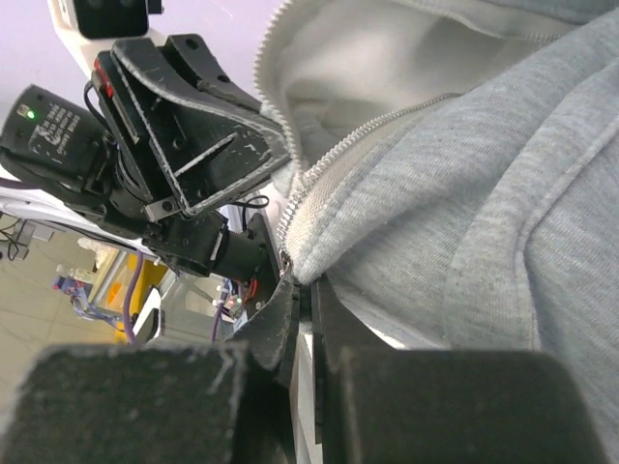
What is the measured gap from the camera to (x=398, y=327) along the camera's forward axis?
13.6 centimetres

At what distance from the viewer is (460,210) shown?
136 millimetres

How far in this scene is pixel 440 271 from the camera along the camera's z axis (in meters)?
0.133

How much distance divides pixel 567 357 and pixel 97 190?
0.978ft

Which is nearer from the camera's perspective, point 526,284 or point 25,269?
point 526,284

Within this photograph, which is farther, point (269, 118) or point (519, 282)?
point (269, 118)

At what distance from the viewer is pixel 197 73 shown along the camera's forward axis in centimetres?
21.1

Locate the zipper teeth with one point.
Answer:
[372,127]

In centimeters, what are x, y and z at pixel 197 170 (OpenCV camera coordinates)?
(-6.1, -3.5, 20.2)

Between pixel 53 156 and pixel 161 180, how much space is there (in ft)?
0.320

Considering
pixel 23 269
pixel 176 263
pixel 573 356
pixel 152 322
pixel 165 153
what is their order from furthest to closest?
1. pixel 23 269
2. pixel 152 322
3. pixel 176 263
4. pixel 165 153
5. pixel 573 356

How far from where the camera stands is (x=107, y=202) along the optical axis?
0.994ft

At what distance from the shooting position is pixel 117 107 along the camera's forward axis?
0.210m

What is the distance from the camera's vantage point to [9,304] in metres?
2.427

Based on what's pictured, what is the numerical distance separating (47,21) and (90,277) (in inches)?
75.24

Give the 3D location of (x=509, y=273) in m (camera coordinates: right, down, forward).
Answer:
(0.066, 0.013, 0.125)

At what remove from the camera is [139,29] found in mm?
229
